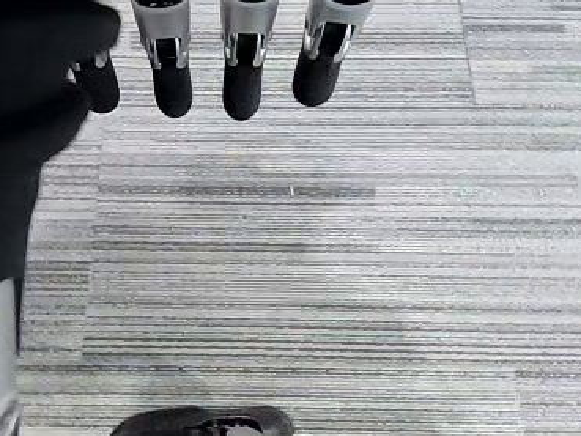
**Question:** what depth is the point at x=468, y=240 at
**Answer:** 60.5 centimetres

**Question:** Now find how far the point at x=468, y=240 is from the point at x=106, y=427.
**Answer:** 44.8 centimetres

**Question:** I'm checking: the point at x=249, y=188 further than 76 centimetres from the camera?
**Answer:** no

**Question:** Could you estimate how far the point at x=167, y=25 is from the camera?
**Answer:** 15.1 centimetres

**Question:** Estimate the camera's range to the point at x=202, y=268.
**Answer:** 55.1 centimetres

